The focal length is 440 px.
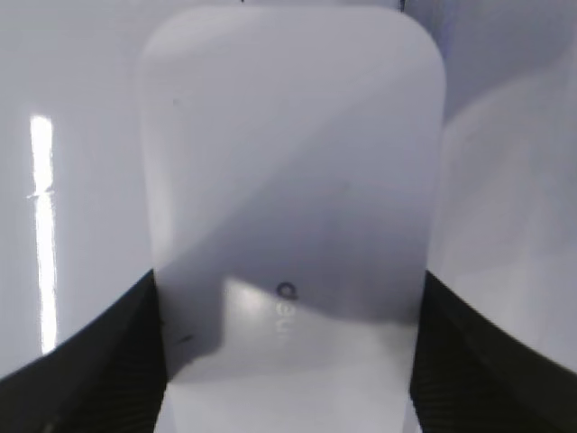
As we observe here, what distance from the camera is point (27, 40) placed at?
6.56 inches

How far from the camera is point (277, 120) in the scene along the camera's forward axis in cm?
9.4

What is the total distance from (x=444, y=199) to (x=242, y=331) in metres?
0.10

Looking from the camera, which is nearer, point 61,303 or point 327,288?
point 327,288

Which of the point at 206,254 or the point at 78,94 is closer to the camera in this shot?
the point at 206,254

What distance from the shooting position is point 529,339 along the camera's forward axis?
18.1cm

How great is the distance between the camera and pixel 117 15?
161 mm

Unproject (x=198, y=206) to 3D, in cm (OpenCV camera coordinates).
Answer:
(-2.1, 0.1, 10.0)

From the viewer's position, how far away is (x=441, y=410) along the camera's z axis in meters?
0.09

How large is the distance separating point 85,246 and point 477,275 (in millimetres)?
160

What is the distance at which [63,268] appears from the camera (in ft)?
0.62

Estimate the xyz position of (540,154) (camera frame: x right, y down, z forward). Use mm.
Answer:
(92, -17, 164)

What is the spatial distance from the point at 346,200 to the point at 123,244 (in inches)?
4.66

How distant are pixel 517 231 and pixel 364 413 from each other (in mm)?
97

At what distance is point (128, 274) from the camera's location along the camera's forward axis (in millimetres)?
186

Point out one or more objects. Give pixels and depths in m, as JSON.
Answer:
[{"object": "eraser", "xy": [288, 198], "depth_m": 0.099}]

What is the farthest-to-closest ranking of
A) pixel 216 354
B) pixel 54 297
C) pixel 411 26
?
pixel 54 297 > pixel 216 354 > pixel 411 26

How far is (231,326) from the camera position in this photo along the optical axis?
0.11 metres
